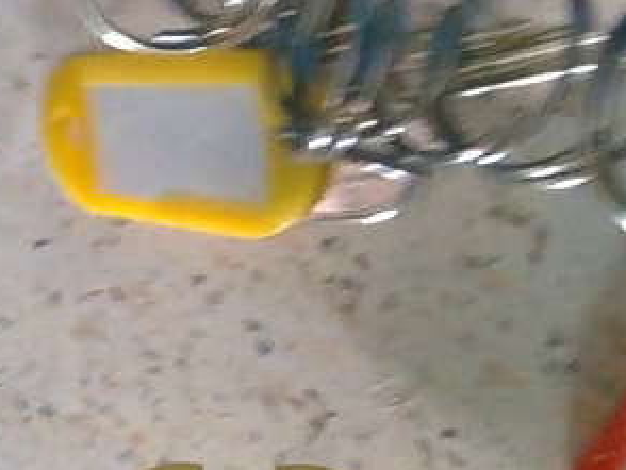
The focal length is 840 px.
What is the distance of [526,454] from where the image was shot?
0.333ft

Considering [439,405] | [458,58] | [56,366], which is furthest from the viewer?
[56,366]

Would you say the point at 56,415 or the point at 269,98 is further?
the point at 56,415

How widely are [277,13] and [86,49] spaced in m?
0.033

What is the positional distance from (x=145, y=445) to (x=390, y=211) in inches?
2.75

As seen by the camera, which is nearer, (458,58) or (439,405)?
(458,58)

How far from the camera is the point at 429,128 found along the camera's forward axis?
3.53 inches

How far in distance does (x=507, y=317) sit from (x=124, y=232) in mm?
57

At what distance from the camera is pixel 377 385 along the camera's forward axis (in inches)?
4.28

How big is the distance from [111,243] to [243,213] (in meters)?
0.033

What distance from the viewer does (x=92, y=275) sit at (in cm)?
13.0

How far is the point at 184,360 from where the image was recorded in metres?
0.127

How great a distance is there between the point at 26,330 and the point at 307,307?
63mm

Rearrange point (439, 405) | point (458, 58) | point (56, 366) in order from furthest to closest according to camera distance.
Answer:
point (56, 366) → point (439, 405) → point (458, 58)

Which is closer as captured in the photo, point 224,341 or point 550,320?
point 550,320

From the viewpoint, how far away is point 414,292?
100 mm

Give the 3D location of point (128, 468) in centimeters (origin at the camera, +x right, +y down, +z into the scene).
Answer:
(-3.3, 4.1, 14.7)

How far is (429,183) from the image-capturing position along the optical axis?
0.304 feet

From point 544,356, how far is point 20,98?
0.081 meters

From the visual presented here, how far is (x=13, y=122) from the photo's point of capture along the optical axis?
0.409 feet

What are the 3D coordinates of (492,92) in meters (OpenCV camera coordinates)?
(0.018, -0.014, 0.085)

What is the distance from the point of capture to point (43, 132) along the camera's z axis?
0.122m

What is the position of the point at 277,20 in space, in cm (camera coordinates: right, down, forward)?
(-0.4, -2.4, 9.2)
